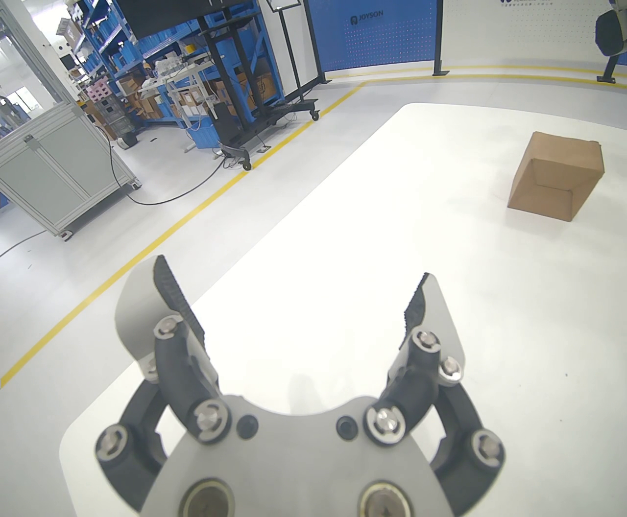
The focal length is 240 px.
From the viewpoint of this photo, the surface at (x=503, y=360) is 218 millimetres away.
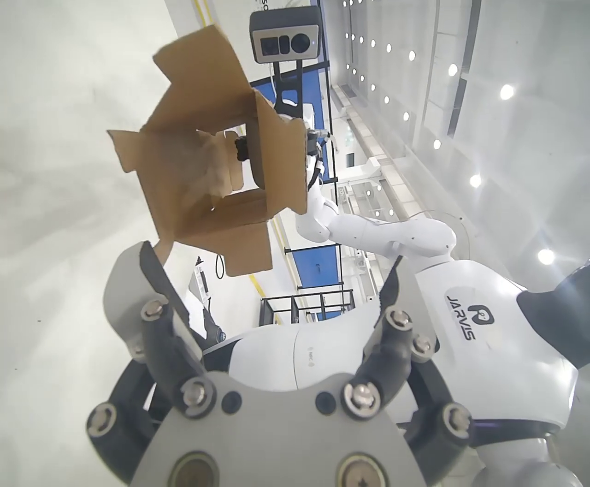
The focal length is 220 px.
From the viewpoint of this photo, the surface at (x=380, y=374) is 59 millimetres away.
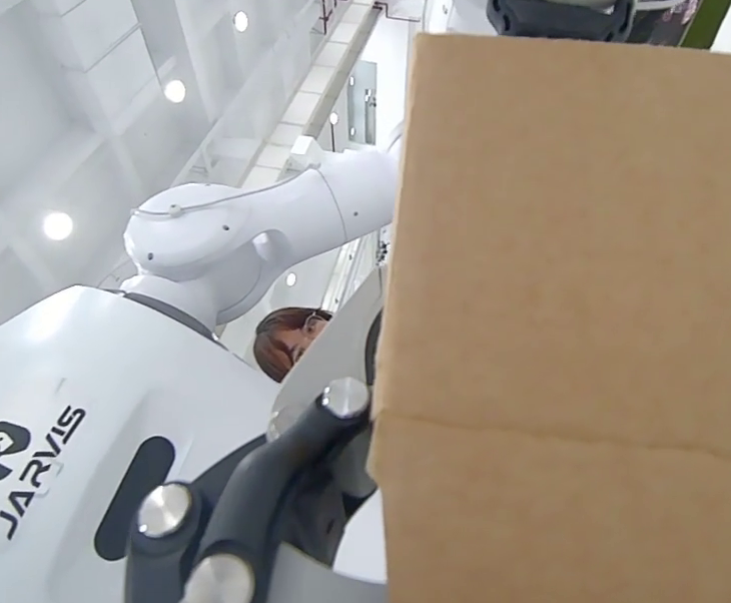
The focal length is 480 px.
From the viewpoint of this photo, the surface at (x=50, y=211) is 4234 millimetres away.
